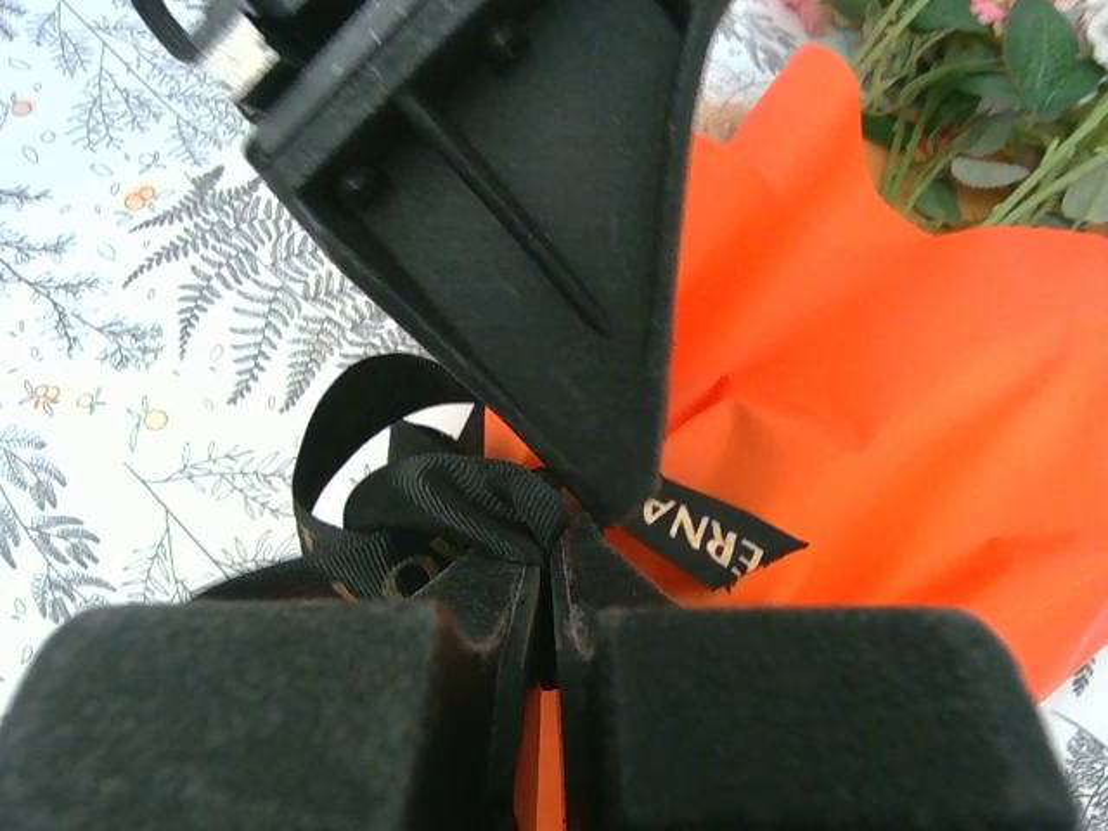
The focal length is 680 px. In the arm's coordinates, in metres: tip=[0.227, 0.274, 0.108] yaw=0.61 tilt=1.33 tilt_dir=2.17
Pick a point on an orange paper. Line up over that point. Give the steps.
Orange paper: pixel (866, 399)
Going straight down, the gripper lands at: (549, 500)
Error right in the image ~ 0.100 m
Error up in the image ~ 0.049 m
Image right, in the arm's axes = (cos(yaw), sin(yaw)) = (cos(0.61), sin(0.61)) = (0.820, 0.573)
Image up, in the arm's axes = (-sin(yaw), cos(yaw)) = (-0.573, 0.820)
Move = error right * image right + error up * image up = 0.100 * (0.820, 0.573) + 0.049 * (-0.573, 0.820) = (0.054, 0.097) m
New position = tip + move = (0.227, 0.274) + (0.054, 0.097) = (0.281, 0.371) m
Distance to move = sqrt(0.054**2 + 0.097**2) = 0.111 m
Lined up to begin with (within 0.02 m)? 0.111 >= 0.02, so no
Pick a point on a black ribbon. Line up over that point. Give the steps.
Black ribbon: pixel (442, 502)
Going straight down, the gripper lands at: (549, 500)
Error right in the image ~ -0.020 m
Error up in the image ~ -0.010 m
Image right, in the arm's axes = (cos(yaw), sin(yaw)) = (cos(0.61), sin(0.61)) = (0.820, 0.573)
Image up, in the arm's axes = (-sin(yaw), cos(yaw)) = (-0.573, 0.820)
Move = error right * image right + error up * image up = -0.020 * (0.820, 0.573) + (-0.010) * (-0.573, 0.820) = (-0.011, -0.020) m
New position = tip + move = (0.227, 0.274) + (-0.011, -0.020) = (0.216, 0.254) m
Distance to move = sqrt((-0.011)**2 + (-0.020)**2) = 0.023 m
Lined up to begin with (within 0.02 m)? 0.023 >= 0.02, so no
